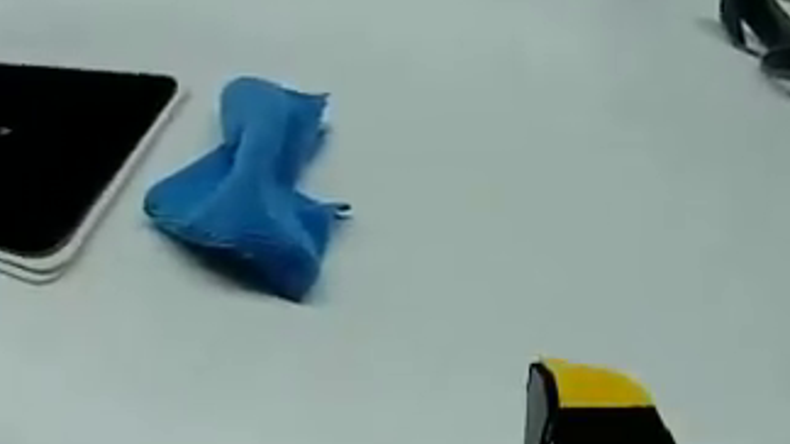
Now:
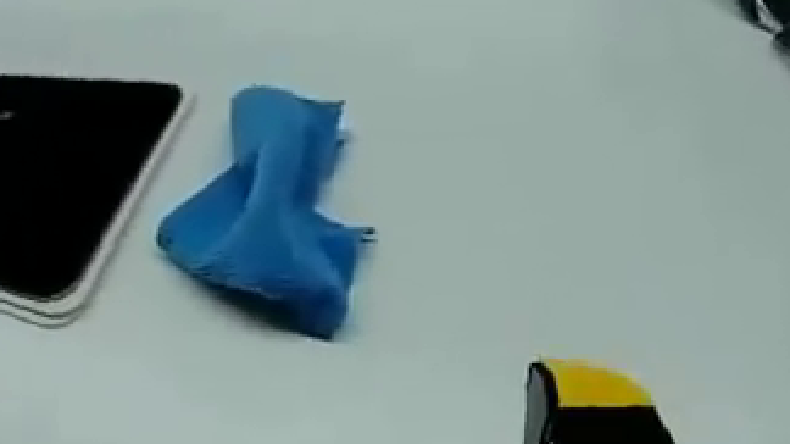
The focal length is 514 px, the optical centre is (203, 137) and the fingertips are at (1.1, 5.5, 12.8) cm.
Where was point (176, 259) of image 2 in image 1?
[160, 223]
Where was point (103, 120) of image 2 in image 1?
[100, 106]
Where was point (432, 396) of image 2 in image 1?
[403, 363]
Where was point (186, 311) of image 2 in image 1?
[167, 271]
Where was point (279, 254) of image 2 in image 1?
[254, 216]
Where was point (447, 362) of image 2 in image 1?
[418, 332]
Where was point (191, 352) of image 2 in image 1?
[168, 309]
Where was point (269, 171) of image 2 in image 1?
[251, 149]
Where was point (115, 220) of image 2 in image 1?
[106, 191]
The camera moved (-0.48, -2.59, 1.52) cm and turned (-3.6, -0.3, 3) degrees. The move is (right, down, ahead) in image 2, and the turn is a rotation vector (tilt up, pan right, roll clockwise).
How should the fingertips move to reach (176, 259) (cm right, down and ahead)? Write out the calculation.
Same point in image 1: (160, 223)
Lens distortion: small
Without the rotation = (160, 223) rotated by (3.6, 0.3, -3) degrees = (167, 192)
Parallax in y = 192 - 259 = -67 px
Pixels from centre = 192 - 137 = 55 px
Depth = (focal length * move down - pixels from centre * move ahead) / parallax = (514 * (-2.59) - 55 * 1.52) / (-67) = (-1331.26 - 83.6) / (-67) = -1414.86 / (-67) = 21.1 cm
Right of the camera = (x - centre x) * depth / focal length = (176 - 203) * 21.1 / 514 = -1.1 cm
Down from the camera = (y - centre y) * depth / focal length = (259 - 137) * 21.1 / 514 = 5.0 cm
From the fingertips = (right, down, depth) - fingertips = (-1.1, 5.0, 21.1) - (1.1, 5.5, 12.8) = (-2.2, -0.5, 8.3) cm
Would closing now pinch that exact spot? no
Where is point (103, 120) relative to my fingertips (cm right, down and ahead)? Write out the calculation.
Same point in image 1: (100, 106)
Lens distortion: small
Without the rotation = (100, 106) rotated by (3.6, 0.3, -3) degrees = (100, 79)
Parallax in y = 79 - 120 = -41 px
Pixels from centre = 79 - 137 = -58 px
Depth = (focal length * move down - pixels from centre * move ahead) / parallax = (514 * (-2.59) - (-58) * 1.52) / (-41) = (-1331.26 - (-88.16)) / (-41) = -1243.1 / (-41) = 30.3 cm
Right of the camera = (x - centre x) * depth / focal length = (103 - 203) * 30.3 / 514 = -5.9 cm
Down from the camera = (y - centre y) * depth / focal length = (120 - 137) * 30.3 / 514 = -1.0 cm
From the fingertips = (right, down, depth) - fingertips = (-5.9, -1.0, 30.3) - (1.1, 5.5, 12.8) = (-7.0, -6.5, 17.5) cm
Would closing now pinch that exact spot? no
